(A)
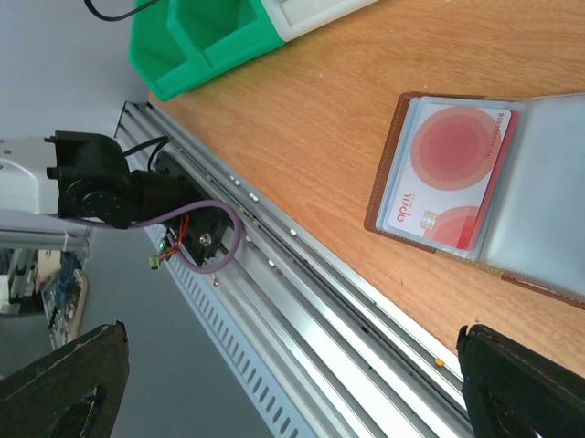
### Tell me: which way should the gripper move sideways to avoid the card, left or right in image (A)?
left

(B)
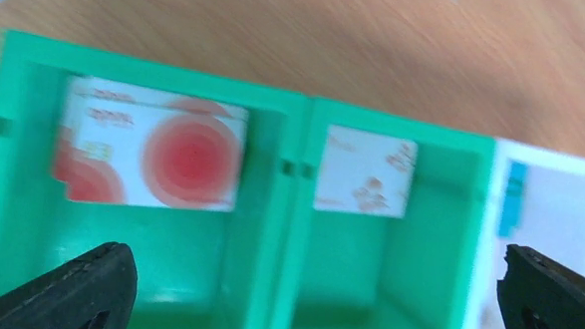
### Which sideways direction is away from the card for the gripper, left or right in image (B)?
right

